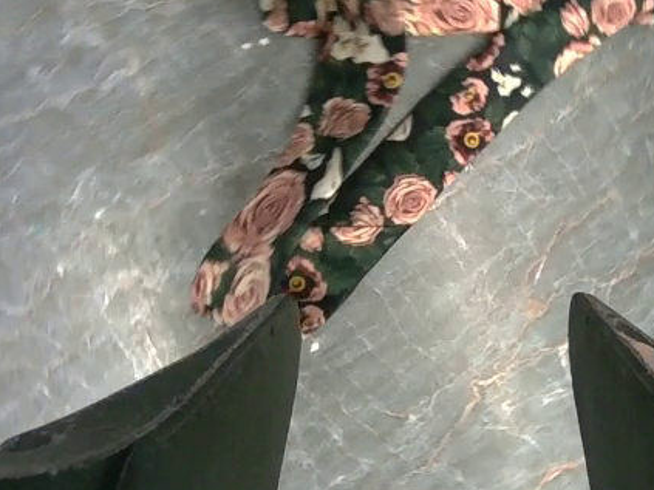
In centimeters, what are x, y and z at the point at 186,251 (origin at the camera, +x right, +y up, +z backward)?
(-5.6, -0.2, -28.9)

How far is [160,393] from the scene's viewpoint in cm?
9.6

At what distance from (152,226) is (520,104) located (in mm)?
167

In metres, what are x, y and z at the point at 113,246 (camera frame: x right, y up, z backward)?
(-0.083, 0.000, -0.285)

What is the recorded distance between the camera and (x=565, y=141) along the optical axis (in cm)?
30.5

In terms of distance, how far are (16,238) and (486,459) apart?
0.228 metres

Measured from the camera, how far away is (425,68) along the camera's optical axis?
29.1 centimetres

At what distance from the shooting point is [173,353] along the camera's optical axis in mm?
294

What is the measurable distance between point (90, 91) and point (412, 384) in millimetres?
184

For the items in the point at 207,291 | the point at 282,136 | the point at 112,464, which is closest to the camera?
the point at 112,464

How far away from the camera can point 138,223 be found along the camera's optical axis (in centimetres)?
28.5

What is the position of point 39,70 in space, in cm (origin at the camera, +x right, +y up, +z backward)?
(-10.7, 6.7, -27.2)

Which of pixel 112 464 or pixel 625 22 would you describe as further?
pixel 625 22

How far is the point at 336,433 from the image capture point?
1.016 ft

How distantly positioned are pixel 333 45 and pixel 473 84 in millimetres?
64

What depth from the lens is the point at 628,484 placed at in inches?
3.80

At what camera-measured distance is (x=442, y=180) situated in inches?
11.45

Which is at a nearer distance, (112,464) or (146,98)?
(112,464)

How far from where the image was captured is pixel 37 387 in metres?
0.289

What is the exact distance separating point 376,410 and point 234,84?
157 millimetres

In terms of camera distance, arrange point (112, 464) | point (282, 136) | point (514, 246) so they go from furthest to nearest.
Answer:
point (514, 246) → point (282, 136) → point (112, 464)

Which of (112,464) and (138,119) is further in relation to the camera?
(138,119)

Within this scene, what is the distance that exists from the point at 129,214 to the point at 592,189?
210 mm
